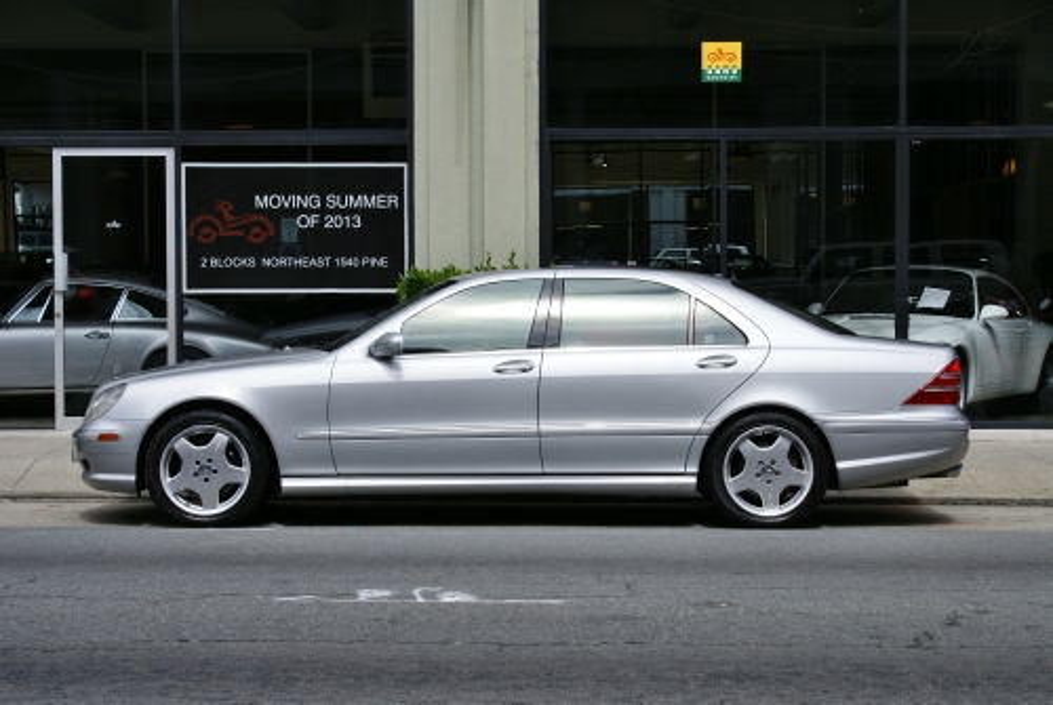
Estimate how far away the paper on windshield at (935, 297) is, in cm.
1285.2
